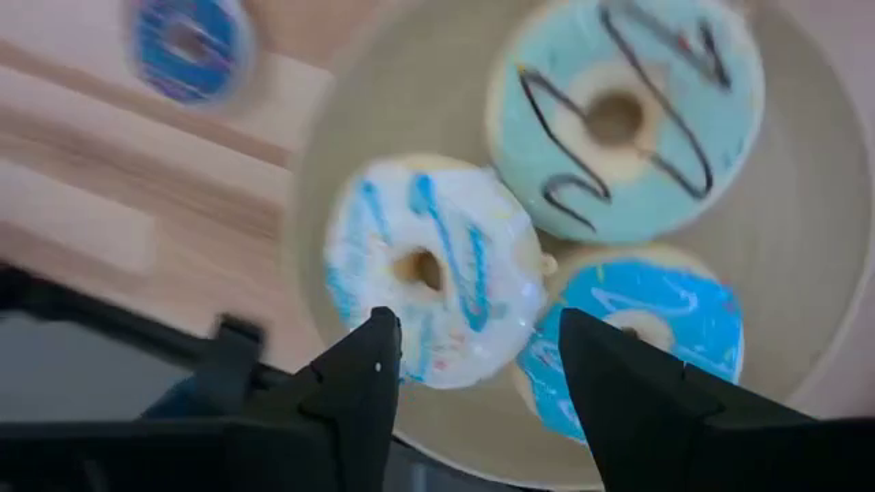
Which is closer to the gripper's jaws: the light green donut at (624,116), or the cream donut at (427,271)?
The cream donut

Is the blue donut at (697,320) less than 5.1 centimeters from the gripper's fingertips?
No

